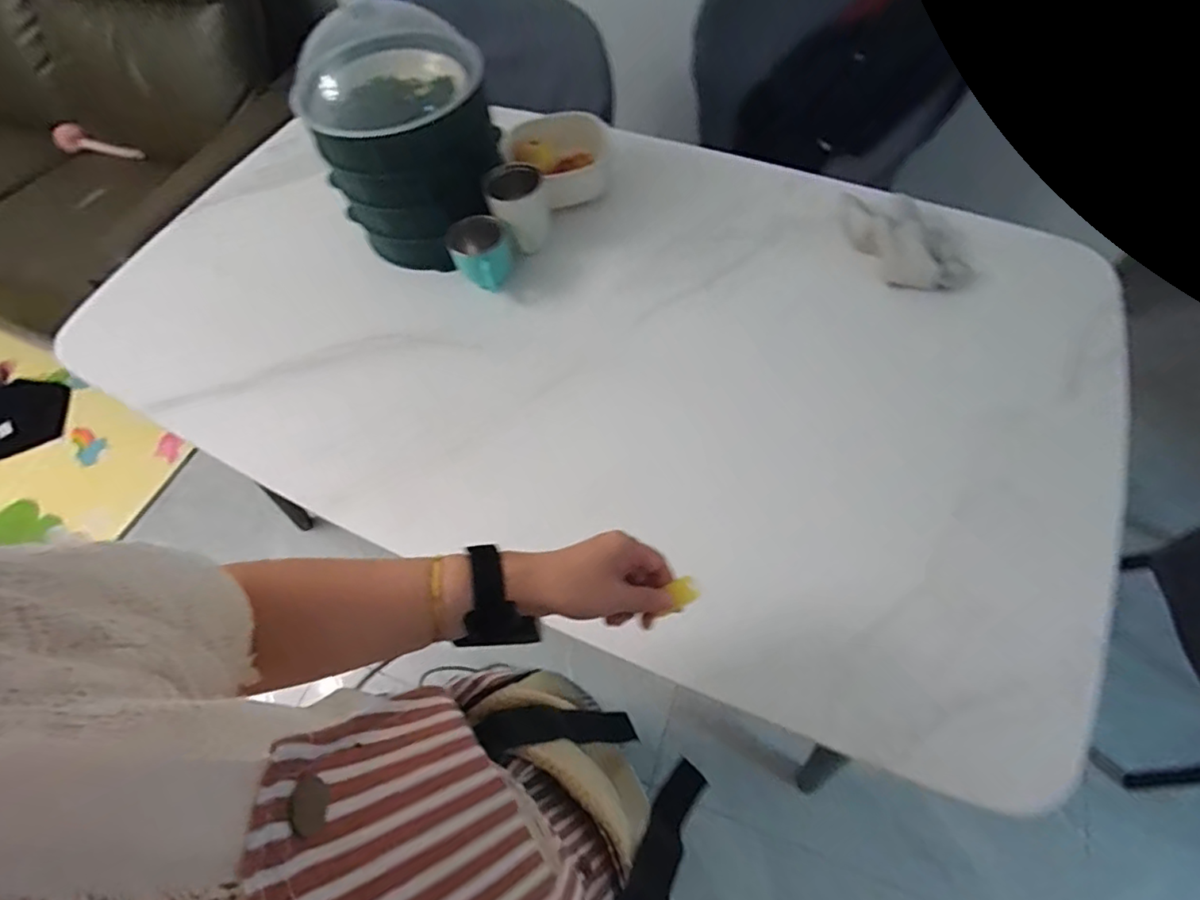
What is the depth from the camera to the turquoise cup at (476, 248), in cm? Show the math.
Edge pixels: (486, 214), (486, 290)
Physical span parallel to the image plane ≈ 10.4 cm
Span in pixels = 290 − 214 = 76 px
Focal length ≈ 560 px
Depth = focal length × physical span ÷ span in pixels = 560 × 10.4 ÷ 76 = 76.6 cm
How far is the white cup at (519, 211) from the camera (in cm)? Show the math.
Edge pixels: (509, 163), (531, 254)
Physical span parallel to the image plane ≈ 13.2 cm
Span in pixels = √((531 − 509)² + (254 − 163)²) = 94 px
Depth = focal length × physical span ÷ span in pixels = 560 × 13.2 ÷ 94 = 78.6 cm
